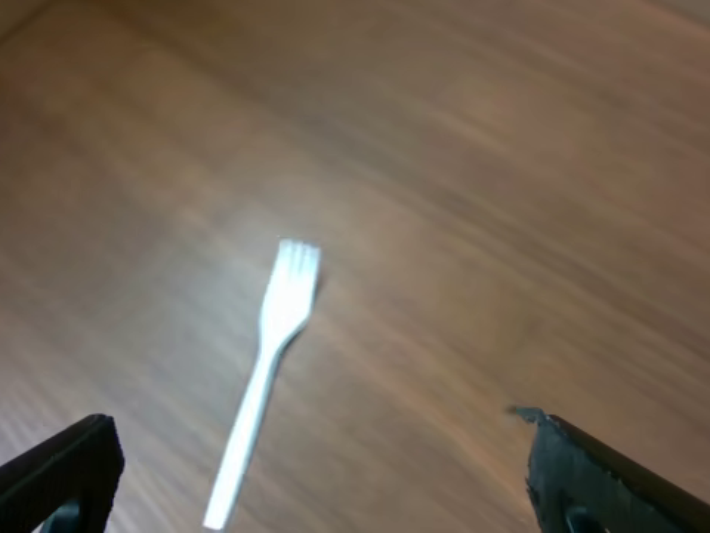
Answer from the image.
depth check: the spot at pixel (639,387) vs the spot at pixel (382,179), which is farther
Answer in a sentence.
The farther one is the spot at pixel (382,179).
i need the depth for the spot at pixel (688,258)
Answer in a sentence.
The depth is 31.9 cm.
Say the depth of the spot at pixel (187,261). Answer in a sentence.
That's 31.4 cm.
